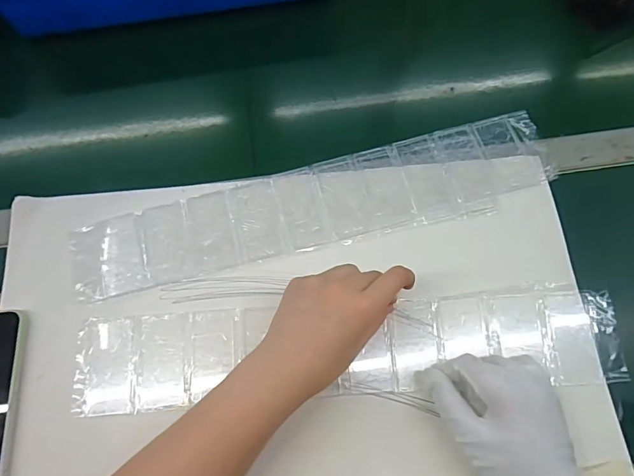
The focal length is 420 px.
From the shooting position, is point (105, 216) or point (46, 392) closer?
point (46, 392)

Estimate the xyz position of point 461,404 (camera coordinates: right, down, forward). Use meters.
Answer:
(0.114, 0.131, 0.328)

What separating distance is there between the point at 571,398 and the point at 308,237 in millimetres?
277

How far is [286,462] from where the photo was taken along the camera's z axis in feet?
1.144

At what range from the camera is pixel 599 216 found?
415mm

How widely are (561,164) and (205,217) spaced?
0.375 meters

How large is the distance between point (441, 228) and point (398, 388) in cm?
16.0

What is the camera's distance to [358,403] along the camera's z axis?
14.30 inches

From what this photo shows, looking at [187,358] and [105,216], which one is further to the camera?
[105,216]

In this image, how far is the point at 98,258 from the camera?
0.404 metres

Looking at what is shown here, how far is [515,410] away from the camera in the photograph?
1.013 ft

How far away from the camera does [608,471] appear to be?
0.344 metres

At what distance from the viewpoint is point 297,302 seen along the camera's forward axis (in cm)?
32.4

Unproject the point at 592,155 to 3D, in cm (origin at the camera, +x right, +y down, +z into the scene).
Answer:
(29.6, -8.8, 44.6)

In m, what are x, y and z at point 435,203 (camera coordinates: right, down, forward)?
(0.121, -0.035, 0.425)

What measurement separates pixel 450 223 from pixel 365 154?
115 mm

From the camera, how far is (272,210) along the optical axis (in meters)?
0.422

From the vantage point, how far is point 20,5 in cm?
49.0

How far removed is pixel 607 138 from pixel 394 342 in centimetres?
33.4

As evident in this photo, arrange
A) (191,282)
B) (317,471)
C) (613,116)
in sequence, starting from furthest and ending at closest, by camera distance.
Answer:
(613,116)
(191,282)
(317,471)

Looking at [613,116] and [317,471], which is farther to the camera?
[613,116]

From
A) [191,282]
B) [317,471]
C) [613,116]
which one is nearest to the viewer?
[317,471]

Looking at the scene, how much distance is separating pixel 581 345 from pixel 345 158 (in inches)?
11.27
